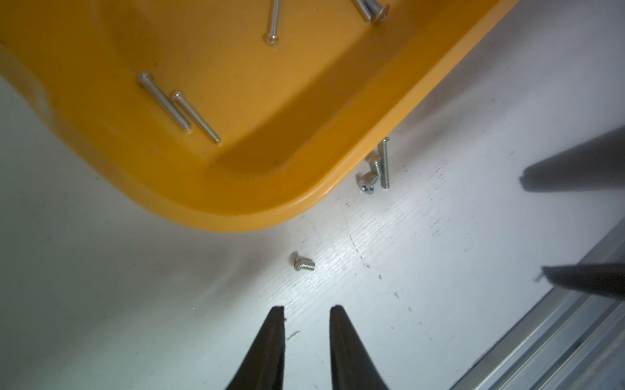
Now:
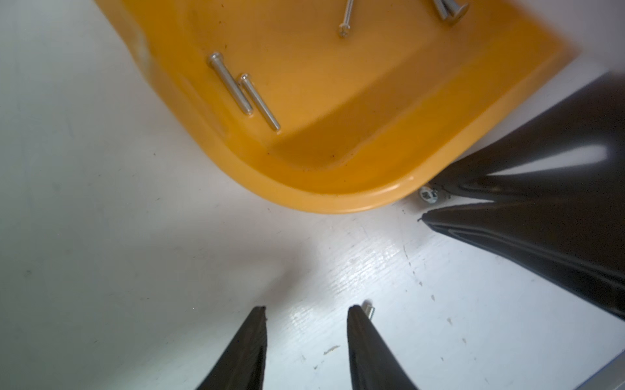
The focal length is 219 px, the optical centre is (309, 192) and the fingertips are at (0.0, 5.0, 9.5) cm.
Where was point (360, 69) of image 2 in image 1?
[294, 73]
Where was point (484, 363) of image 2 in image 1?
[428, 326]
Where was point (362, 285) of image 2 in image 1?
[315, 275]
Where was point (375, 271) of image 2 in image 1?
[326, 261]
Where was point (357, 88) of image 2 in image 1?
[293, 92]
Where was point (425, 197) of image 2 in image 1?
[364, 190]
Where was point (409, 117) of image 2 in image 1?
[343, 116]
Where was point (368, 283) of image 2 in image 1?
[320, 273]
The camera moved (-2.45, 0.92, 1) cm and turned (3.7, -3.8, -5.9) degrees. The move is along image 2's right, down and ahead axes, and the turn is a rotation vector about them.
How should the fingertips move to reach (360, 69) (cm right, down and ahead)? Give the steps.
Match in image 1: (294, 73)
Lens distortion: small
Corrected for the turn = (294, 73) rotated by (-3.7, 3.8, 5.9) degrees = (320, 91)
Shift in x = 320 - 360 = -40 px
Pixels from centre = 320 - 309 = 11 px
Depth = (focal length · move right - pixels from centre · move ahead) / shift = (219 · (-2.45) - 11 · 1) / (-40) = (-536.55 - 11) / (-40) = -547.55 / (-40) = 13.7 cm
Right of the camera ≈ 3.2 cm
Down from the camera ≈ -7.2 cm
Offset = (right, down, depth) - fingertips = (3.2, -7.2, 13.7) - (0.0, 5.0, 9.5) = (3.2, -12.2, 4.2) cm
Between the fingers? no
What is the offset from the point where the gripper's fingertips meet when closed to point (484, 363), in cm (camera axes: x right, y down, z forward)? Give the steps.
Match in image 1: (428, 326)
Lens distortion: small
Corrected for the turn = (428, 326) rotated by (-3.7, 3.8, 5.9) degrees = (437, 366)
Shift in x = 437 - 484 = -47 px
Pixels from centre = 437 - 309 = 128 px
Depth = (focal length · move right - pixels from centre · move ahead) / shift = (219 · (-2.45) - 128 · 1) / (-47) = (-536.55 - 128) / (-47) = -664.55 / (-47) = 14.1 cm
Right of the camera ≈ 11.3 cm
Down from the camera ≈ 10.4 cm
Offset = (right, down, depth) - fingertips = (11.3, 10.4, 14.1) - (0.0, 5.0, 9.5) = (11.3, 5.4, 4.6) cm
Between the fingers? no
